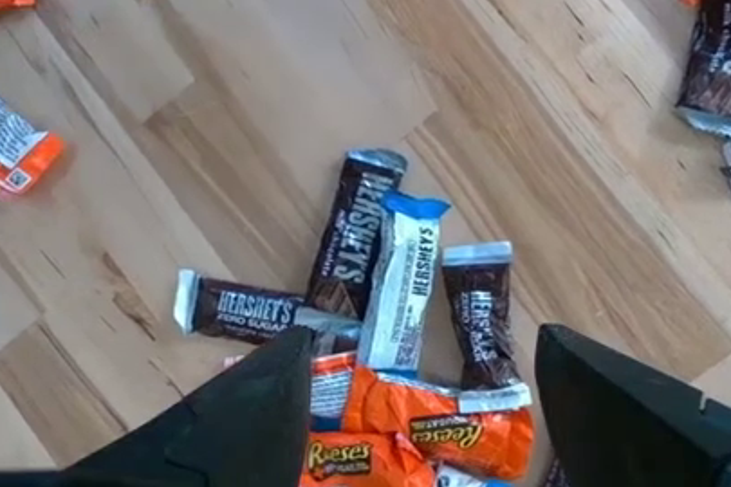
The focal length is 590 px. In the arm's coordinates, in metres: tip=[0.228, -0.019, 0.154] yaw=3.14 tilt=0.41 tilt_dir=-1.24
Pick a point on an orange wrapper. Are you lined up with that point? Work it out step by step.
Orange wrapper: pixel (481, 441)
Spot straight below the gripper: (451, 303)
Error right in the picture: about 0.012 m
Error up in the picture: about -0.060 m
Picture right, in the arm's axes = (cos(yaw), sin(yaw)) = (cos(3.14), sin(3.14)) = (-1.000, 0.002)
Picture up, in the arm's axes = (-sin(yaw), cos(yaw)) = (-0.002, -1.000)
Move = error right * picture right + error up * picture up = 0.012 * (-1.000, 0.002) + (-0.060) * (-0.002, -1.000) = (-0.012, 0.060) m
Target = tip + move = (0.228, -0.019) + (-0.012, 0.060) = (0.216, 0.041) m
Length of the move = sqrt((-0.012)^2 + 0.060^2) = 0.061 m
Lined up (within 0.02 m)? 0.061 >= 0.02, so no
